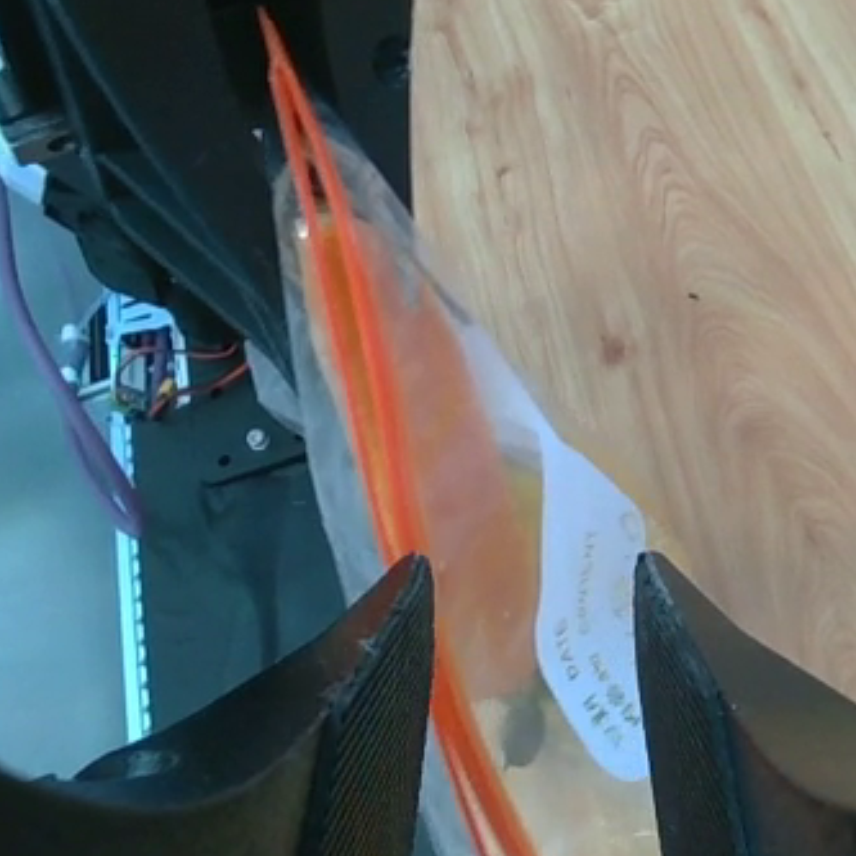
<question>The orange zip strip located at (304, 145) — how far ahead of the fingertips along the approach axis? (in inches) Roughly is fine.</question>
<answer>3 in in the pointing direction.</answer>
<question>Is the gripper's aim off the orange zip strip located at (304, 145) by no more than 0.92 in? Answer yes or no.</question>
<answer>no</answer>
